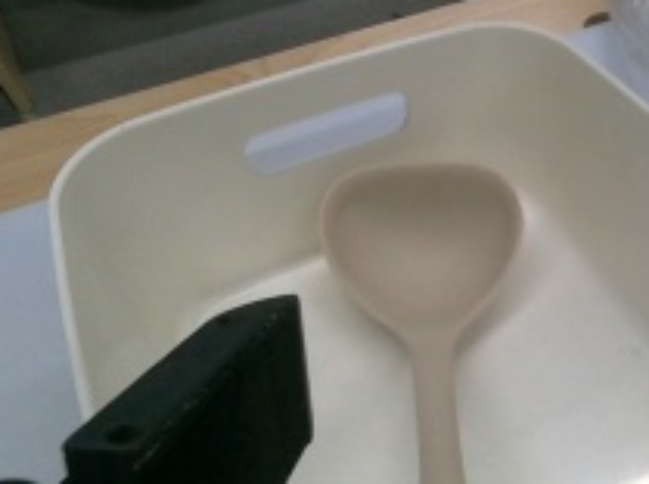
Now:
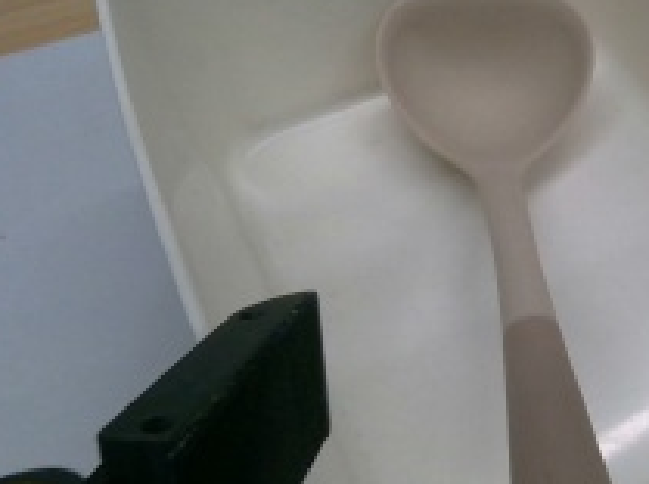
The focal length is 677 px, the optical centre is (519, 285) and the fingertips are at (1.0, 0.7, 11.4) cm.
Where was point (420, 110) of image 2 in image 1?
[360, 277]
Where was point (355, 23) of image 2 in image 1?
[300, 197]
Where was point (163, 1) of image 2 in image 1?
[116, 200]
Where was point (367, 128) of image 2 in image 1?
[309, 290]
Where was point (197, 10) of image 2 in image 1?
[149, 202]
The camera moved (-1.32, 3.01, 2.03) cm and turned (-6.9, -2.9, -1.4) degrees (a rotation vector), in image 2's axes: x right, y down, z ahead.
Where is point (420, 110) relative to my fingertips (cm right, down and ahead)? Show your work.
In image 1: (360, 277)
Lens distortion: small
Without the rotation = (360, 277) rotated by (6.9, 2.9, 1.4) degrees = (396, 192)
Disparity in y = 192 - 110 = 82 px
Pixels from centre = 192 - 285 = -93 px
Depth = (focal length * move down - pixels from centre * move ahead) / disparity = (677 * 3.01 - (-93) * 2.03) / 82 = (2037.77 - (-188.79)) / 82 = 2226.56 / 82 = 27.2 cm
Right of the camera = (x - centre x) * depth / focal length = (420 - 519) * 27.2 / 677 = -4.0 cm
Down from the camera = (y - centre y) * depth / focal length = (110 - 285) * 27.2 / 677 = -7.0 cm
From the fingertips = (right, down, depth) - fingertips = (-4.0, -7.0, 27.2) - (1.0, 0.7, 11.4) = (-5.0, -7.7, 15.8) cm
If I closed now, would that point be between the fingertips? no
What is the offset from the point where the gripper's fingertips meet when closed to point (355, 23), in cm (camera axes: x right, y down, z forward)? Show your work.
In image 1: (300, 197)
Lens distortion: small
Without the rotation = (300, 197) rotated by (6.9, 2.9, 1.4) degrees = (336, 109)
Disparity in y = 109 - 23 = 86 px
Pixels from centre = 109 - 285 = -176 px
Depth = (focal length * move down - pixels from centre * move ahead) / disparity = (677 * 3.01 - (-176) * 2.03) / 86 = (2037.77 - (-357.28)) / 86 = 2395.05 / 86 = 27.8 cm
Right of the camera = (x - centre x) * depth / focal length = (355 - 519) * 27.8 / 677 = -6.7 cm
Down from the camera = (y - centre y) * depth / focal length = (23 - 285) * 27.8 / 677 = -10.8 cm
From the fingertips = (right, down, depth) - fingertips = (-6.7, -10.8, 27.8) - (1.0, 0.7, 11.4) = (-7.7, -11.5, 16.4) cm
If I closed now, would that point be between the fingertips? no
